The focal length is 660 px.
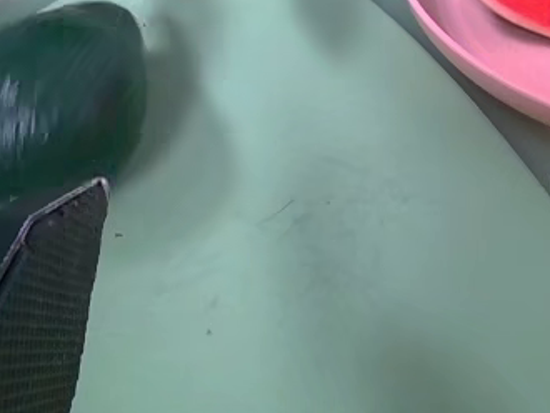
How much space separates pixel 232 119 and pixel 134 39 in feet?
0.142

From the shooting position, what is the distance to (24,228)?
0.245ft

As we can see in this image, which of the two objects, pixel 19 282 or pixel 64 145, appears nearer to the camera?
pixel 19 282

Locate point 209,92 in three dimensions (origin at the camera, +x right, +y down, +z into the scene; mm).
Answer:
(-24, -42, 240)

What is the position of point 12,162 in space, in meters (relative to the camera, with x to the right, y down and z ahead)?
(-0.077, -0.013, 0.190)

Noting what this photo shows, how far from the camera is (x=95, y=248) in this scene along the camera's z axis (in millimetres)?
99

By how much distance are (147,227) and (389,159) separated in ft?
0.264

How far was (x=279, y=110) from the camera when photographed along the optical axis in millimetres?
231

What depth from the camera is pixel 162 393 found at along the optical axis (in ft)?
0.584

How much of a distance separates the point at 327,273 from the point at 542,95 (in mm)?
83

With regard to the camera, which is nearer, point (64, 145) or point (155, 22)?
point (64, 145)

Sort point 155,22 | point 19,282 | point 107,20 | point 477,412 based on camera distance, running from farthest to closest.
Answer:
point 155,22 > point 107,20 > point 477,412 > point 19,282

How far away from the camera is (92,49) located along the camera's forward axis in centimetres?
20.1

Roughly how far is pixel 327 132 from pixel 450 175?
43mm

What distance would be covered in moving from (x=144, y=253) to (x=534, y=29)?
15.5 centimetres

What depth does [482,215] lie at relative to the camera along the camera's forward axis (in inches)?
7.78

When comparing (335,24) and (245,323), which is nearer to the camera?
(245,323)

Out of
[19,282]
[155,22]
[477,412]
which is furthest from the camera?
[155,22]

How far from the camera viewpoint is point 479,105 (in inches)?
8.72

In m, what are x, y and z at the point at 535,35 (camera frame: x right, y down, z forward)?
(0.095, -0.062, 0.236)

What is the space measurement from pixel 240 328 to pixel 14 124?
88 mm

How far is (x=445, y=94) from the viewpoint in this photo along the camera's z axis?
0.741ft

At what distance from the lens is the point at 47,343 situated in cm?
7.7
